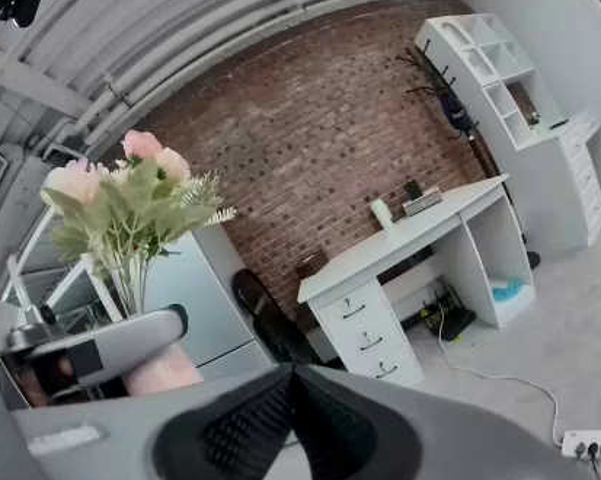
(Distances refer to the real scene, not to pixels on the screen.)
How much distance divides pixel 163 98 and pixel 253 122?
887 mm

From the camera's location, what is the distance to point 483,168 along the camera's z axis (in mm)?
1277

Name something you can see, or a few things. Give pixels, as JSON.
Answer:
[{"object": "flowers", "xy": [128, 205]}]

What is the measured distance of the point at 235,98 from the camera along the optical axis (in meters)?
1.53

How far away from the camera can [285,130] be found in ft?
5.01

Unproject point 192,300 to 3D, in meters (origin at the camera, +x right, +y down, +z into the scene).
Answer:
(-0.481, 0.266, 0.893)

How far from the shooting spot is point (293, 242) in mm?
1540

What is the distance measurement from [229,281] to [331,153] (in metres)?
1.11

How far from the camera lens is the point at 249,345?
90.7 cm

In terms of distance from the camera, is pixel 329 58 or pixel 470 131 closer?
pixel 470 131

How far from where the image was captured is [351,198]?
5.012 ft

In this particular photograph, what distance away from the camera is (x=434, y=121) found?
150.2 centimetres

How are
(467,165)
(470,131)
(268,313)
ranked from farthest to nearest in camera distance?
(467,165), (470,131), (268,313)

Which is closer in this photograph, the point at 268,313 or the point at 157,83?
the point at 268,313

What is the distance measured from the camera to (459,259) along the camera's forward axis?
1.11m

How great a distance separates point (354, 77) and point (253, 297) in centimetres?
175.1

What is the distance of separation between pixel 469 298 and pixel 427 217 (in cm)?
61.7

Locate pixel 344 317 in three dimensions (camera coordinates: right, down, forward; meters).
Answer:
(0.205, 0.358, 0.972)
